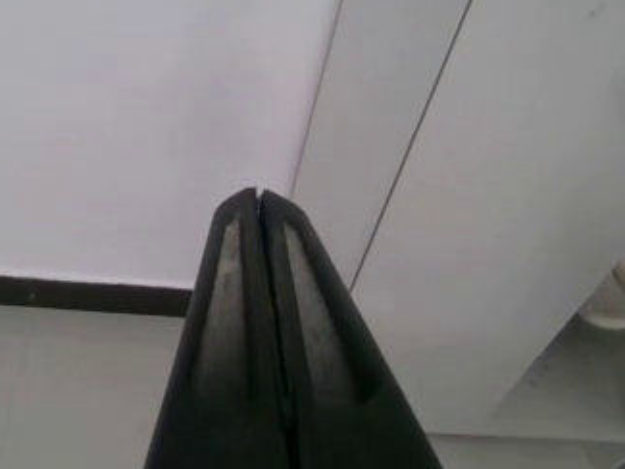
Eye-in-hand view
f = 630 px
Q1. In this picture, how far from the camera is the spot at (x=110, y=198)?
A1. 27.8 in

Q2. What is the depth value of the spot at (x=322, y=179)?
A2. 24.3 in

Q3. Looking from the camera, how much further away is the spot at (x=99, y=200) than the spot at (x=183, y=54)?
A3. 4.1 in

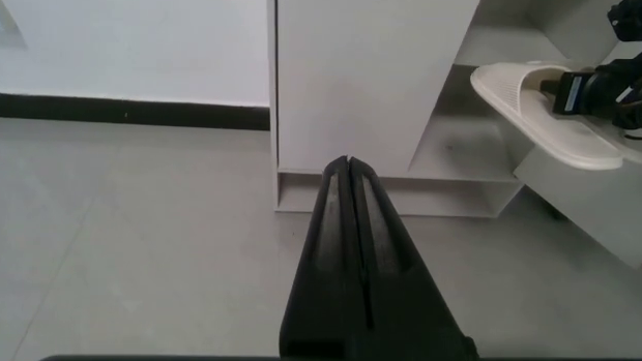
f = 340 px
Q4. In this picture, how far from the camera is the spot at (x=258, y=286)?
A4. 20.7 in

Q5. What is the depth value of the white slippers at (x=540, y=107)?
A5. 12.3 in

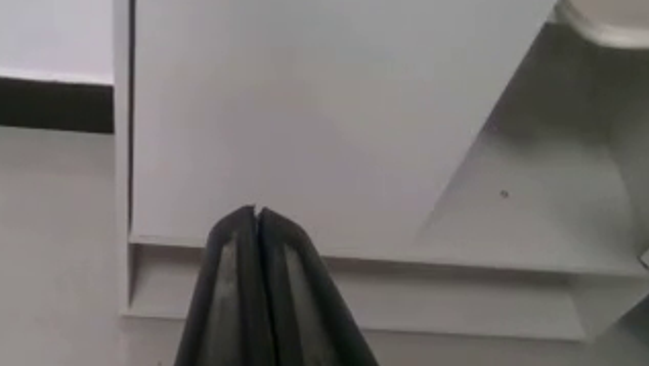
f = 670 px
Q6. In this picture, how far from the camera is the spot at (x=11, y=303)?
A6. 20.4 in

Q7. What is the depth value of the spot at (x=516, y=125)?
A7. 24.0 in

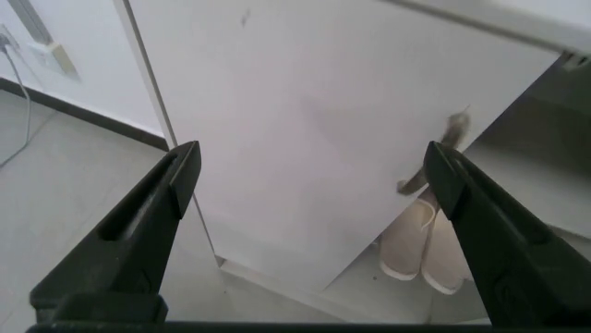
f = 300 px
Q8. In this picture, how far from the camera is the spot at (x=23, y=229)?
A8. 27.6 in

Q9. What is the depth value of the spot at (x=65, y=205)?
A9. 29.0 in

